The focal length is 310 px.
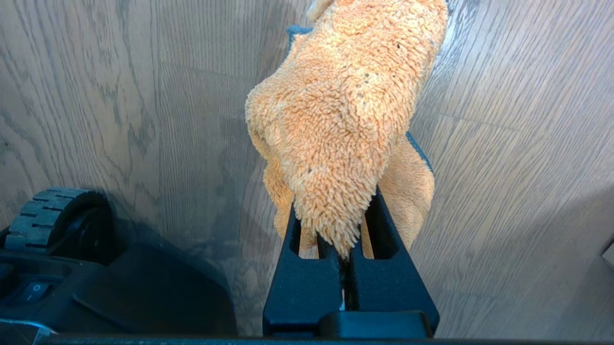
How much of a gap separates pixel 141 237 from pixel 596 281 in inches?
31.94

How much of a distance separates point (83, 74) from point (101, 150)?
0.113 m

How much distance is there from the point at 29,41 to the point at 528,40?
62.2 cm

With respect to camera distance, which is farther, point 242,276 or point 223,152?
point 242,276

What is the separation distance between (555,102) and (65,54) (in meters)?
0.644

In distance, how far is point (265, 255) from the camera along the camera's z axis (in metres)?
0.552

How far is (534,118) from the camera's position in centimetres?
40.9

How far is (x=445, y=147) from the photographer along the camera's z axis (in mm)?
433

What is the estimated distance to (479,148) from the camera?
0.431 m

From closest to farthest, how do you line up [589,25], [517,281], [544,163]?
[589,25]
[544,163]
[517,281]

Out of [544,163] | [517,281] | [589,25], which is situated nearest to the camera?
[589,25]

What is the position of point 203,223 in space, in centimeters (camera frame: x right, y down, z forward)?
(-17.9, 8.2, 52.5)

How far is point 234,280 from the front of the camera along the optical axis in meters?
0.584

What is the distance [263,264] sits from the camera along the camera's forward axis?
56.2cm

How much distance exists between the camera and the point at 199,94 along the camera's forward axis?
0.420 metres

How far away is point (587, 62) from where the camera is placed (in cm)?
37.4

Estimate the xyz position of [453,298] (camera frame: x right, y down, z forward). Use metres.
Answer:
(0.273, 0.233, 0.575)

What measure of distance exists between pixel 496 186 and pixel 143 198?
55.8 centimetres

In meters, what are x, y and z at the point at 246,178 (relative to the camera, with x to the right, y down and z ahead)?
(-0.096, 0.006, 0.479)

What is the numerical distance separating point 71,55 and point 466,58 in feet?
1.661

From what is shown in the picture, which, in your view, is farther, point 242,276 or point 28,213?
point 242,276

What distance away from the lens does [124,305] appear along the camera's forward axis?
0.342m

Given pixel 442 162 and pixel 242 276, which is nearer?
pixel 442 162
